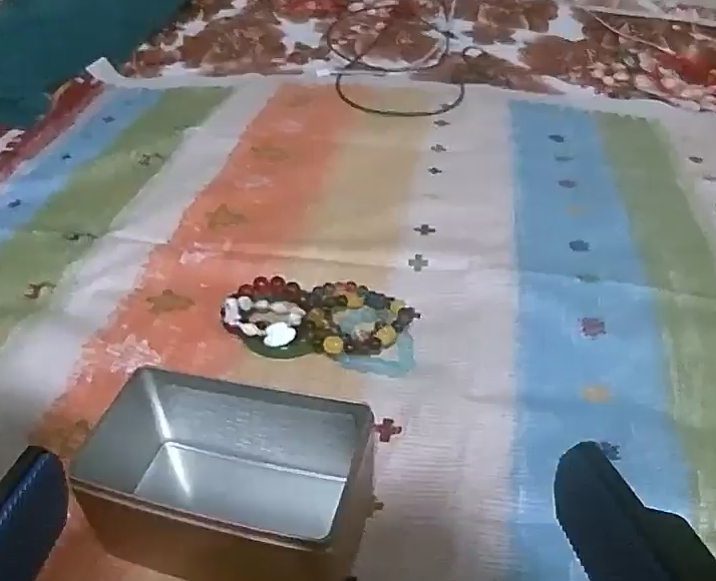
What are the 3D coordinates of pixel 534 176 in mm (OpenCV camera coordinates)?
(188, -120, 629)

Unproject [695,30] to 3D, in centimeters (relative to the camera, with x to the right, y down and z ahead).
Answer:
(60.8, -45.9, 91.1)

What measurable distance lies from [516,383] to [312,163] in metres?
0.357

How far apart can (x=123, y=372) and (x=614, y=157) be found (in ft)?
1.888

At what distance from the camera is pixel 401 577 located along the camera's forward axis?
0.299m

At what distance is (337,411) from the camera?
0.323 m

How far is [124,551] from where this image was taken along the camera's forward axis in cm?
29.5

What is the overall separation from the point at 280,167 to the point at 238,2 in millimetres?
625

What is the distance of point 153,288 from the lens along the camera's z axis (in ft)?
1.612

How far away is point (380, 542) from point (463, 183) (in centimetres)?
40.2

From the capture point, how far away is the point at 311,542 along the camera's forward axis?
0.826 feet

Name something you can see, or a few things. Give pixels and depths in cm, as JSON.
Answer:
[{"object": "tin", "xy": [224, 485], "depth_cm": 34.6}]

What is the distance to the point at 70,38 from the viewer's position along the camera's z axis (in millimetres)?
881

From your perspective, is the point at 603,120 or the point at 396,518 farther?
the point at 603,120

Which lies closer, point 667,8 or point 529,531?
point 529,531

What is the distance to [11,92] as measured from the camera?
0.814 metres

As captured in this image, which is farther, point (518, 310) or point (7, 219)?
point (7, 219)

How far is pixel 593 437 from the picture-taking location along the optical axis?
367 millimetres
